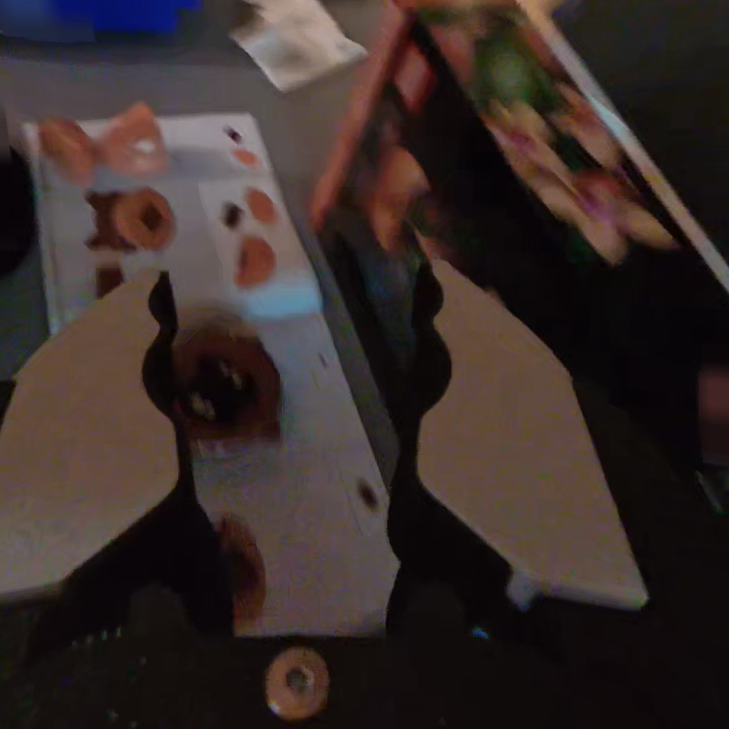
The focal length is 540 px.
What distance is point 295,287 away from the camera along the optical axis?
1.216ft

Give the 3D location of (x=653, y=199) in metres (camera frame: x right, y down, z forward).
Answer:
(0.116, -0.070, 0.232)

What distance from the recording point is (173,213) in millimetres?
373

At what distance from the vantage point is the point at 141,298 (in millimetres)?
104

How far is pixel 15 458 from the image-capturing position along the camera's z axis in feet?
0.236

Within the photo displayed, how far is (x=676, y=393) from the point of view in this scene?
7.69 inches

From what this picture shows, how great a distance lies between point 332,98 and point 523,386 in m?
0.457

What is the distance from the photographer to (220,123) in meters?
0.420

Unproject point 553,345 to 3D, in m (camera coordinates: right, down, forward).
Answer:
(0.070, -0.009, 0.217)

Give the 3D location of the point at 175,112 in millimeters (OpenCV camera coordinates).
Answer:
(-159, -210, 410)

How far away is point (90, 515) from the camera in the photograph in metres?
0.067

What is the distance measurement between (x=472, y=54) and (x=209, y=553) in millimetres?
286

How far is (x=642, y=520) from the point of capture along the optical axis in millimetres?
75

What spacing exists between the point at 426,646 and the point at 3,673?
0.042m

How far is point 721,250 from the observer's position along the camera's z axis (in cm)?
27.2
